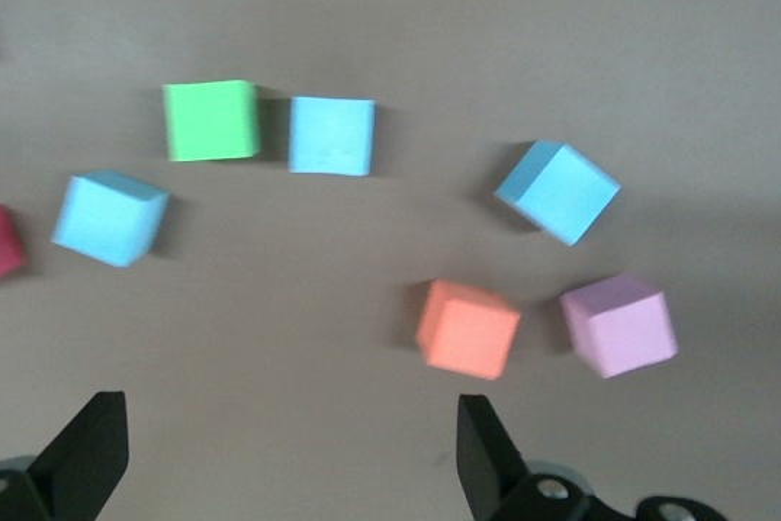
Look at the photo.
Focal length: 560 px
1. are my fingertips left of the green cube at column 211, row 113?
no
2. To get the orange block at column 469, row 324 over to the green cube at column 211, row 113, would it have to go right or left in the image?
left
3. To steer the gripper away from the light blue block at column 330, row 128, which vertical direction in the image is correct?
down
